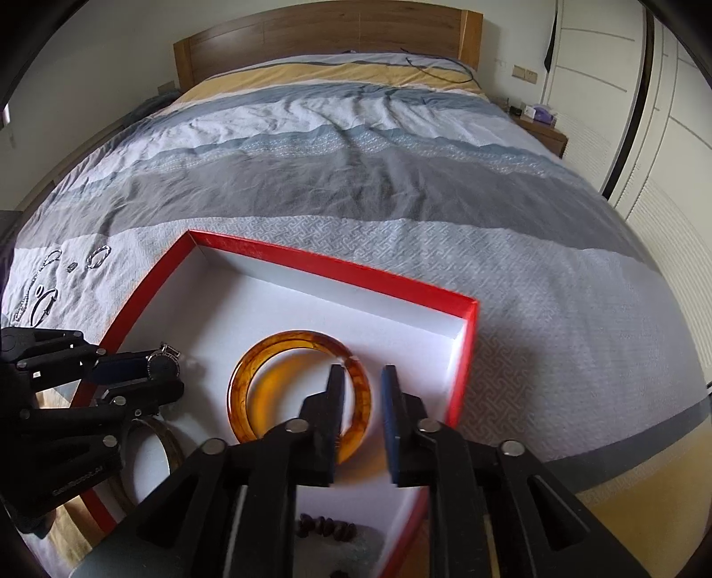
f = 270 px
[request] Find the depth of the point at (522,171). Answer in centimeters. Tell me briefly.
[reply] The point at (522,171) sits 30.1cm from the camera.
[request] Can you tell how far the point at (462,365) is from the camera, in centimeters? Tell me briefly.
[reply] The point at (462,365) has a depth from the camera of 11.4cm.
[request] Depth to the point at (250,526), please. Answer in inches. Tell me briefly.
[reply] The estimated depth of the point at (250,526) from the camera is 1.5in.
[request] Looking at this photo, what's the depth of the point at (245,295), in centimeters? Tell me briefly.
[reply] The point at (245,295) sits 17.2cm from the camera.
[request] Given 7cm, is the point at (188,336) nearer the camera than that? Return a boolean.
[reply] false
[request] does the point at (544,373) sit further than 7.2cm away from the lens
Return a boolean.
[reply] true
